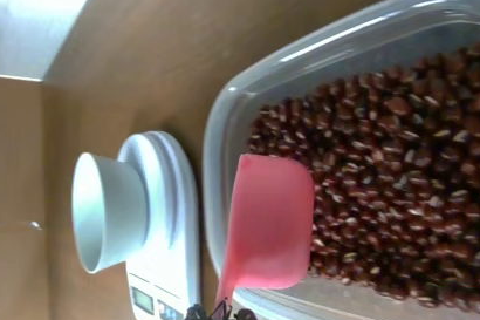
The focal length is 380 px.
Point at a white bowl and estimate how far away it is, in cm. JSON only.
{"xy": [108, 196], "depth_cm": 33.9}
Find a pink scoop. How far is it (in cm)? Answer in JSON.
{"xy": [267, 259], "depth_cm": 11.2}
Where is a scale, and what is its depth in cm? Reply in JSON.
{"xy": [163, 270], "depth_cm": 38.3}
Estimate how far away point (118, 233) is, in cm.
34.6
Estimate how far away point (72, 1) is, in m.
0.693
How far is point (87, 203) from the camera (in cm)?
43.2
